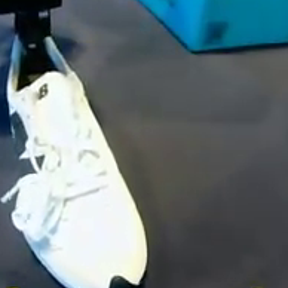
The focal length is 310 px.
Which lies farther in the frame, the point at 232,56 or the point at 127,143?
the point at 232,56

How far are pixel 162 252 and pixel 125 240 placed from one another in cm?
7.8

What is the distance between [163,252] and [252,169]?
158 millimetres

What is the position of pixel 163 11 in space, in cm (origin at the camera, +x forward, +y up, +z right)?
(56.4, 25.7, 3.9)

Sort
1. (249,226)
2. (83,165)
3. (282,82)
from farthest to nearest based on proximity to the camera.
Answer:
(282,82)
(249,226)
(83,165)

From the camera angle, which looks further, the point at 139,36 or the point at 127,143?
the point at 139,36

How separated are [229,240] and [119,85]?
263 mm

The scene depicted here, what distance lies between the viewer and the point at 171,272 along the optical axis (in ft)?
0.92

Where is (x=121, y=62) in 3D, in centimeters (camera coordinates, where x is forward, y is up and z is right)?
(48.4, 12.9, -3.6)

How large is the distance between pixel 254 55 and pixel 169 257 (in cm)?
41.7

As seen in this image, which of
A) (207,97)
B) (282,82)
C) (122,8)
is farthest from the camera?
(122,8)

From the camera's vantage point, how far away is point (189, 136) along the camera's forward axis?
15.56 inches

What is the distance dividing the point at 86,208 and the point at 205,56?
0.38 metres

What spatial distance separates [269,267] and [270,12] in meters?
0.45

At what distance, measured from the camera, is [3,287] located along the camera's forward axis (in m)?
0.25

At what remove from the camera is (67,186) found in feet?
0.78

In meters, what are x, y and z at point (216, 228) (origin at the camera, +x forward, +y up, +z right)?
(0.314, -0.087, 0.076)

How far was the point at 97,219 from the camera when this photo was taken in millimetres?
232

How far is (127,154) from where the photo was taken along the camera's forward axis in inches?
14.43

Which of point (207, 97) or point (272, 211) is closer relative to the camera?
point (272, 211)

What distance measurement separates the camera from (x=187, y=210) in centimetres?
32.6

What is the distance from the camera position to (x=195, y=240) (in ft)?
0.99

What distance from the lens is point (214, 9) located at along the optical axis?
46.5cm
